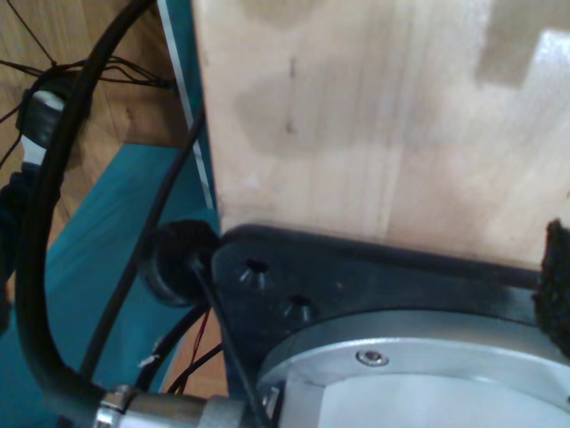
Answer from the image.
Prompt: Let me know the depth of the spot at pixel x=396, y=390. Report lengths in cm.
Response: 13.7cm

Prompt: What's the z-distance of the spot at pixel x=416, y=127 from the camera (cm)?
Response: 10.4cm

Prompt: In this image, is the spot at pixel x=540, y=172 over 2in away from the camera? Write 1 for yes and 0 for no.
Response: 1

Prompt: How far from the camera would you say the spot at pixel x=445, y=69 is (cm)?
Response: 9.5cm

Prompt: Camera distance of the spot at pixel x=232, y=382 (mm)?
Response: 179mm

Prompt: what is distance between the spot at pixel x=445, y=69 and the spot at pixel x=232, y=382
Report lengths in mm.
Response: 125mm

